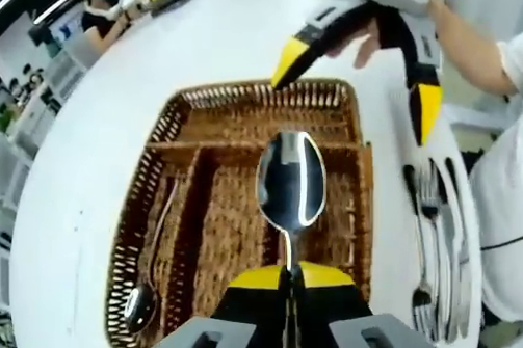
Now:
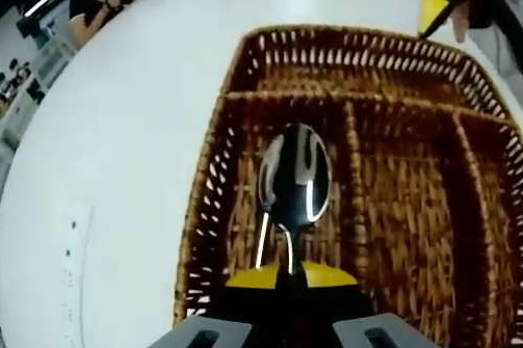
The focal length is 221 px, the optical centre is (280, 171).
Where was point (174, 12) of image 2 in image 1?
[156, 50]
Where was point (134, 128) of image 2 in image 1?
[118, 153]
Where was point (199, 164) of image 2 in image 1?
[130, 181]
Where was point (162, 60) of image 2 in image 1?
[139, 102]
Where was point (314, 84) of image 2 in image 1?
[212, 126]
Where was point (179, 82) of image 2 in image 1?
[144, 122]
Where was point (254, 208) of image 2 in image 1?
[161, 204]
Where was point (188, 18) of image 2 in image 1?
[163, 59]
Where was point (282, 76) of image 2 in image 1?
[196, 121]
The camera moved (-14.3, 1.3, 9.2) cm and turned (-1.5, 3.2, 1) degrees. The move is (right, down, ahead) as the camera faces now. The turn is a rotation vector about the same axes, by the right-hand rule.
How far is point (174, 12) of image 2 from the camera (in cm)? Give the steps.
Same point in image 1: (156, 50)
Lens distortion: too large to triangulate
Depth ~ 35.9 cm
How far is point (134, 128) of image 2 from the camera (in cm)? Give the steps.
Same point in image 1: (118, 153)
Lens distortion: too large to triangulate
Depth ~ 19.7 cm
